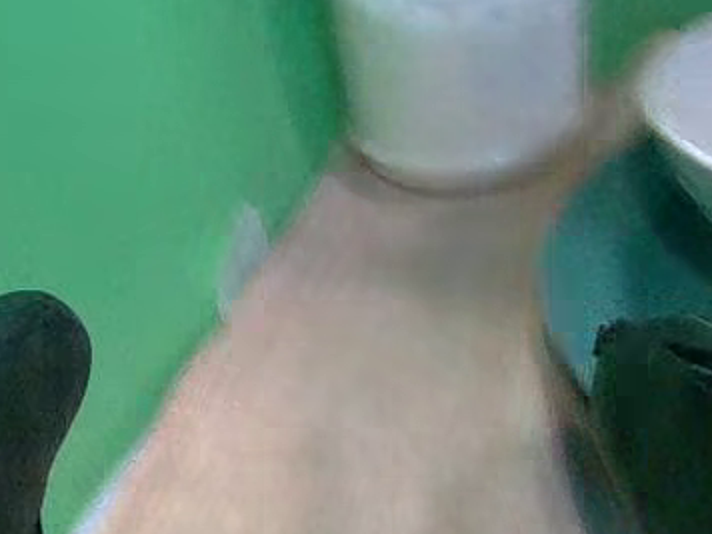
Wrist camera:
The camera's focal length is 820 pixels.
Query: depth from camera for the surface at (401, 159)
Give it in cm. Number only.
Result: 35.8
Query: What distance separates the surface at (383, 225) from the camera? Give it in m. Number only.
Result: 0.347
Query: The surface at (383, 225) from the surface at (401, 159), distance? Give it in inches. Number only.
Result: 1.3
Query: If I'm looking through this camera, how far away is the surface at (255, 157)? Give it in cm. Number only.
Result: 33.5
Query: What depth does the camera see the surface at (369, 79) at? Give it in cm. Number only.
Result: 34.5
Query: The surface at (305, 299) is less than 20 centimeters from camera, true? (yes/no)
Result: No.
